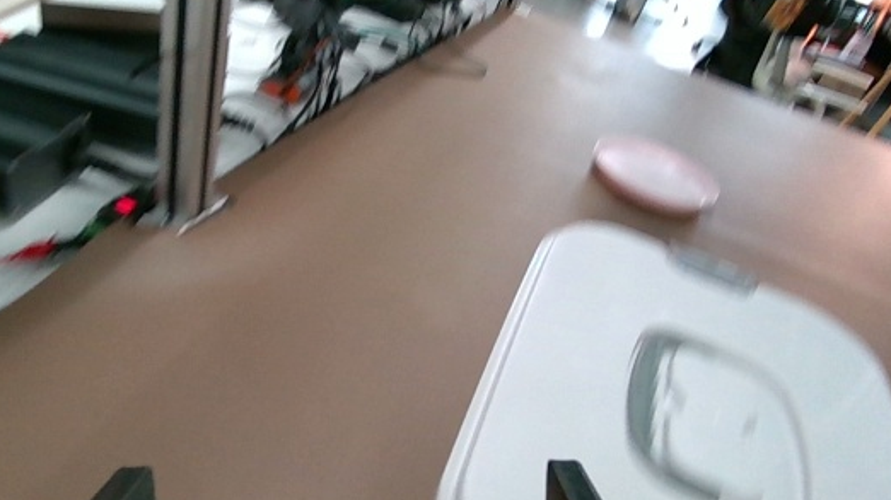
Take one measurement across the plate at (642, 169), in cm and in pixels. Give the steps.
True size: about 17.8 cm
Opposite edges: (595, 153), (715, 201)
Size in pixels = sqrt((715 - 595)^2 + (201 - 153)^2) = 129 px
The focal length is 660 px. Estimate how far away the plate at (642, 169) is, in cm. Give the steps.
Depth = focal length * true size / size in pixels = 660 * 17.8 / 129 = 91.1 cm
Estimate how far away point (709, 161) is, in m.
1.101
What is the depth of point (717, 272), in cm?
48.5
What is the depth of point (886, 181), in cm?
123.2
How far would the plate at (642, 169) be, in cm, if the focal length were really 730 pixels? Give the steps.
Depth = focal length * true size / size in pixels = 730 * 17.8 / 129 = 100.7 cm
